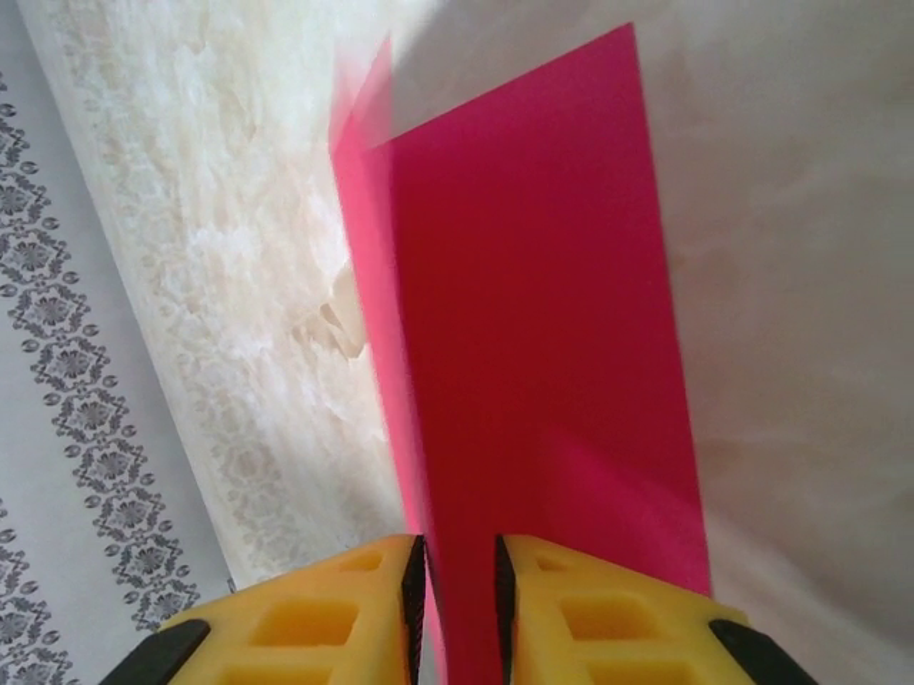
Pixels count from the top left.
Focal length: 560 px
required lateral move for the paper sheet at (543, 316): right
the paper sheet at (543, 316) forward separation from the gripper tips along the gripper's axis (mm): 29
gripper-frame vertical shift to the paper sheet at (543, 316) (mm; positive means down): -32
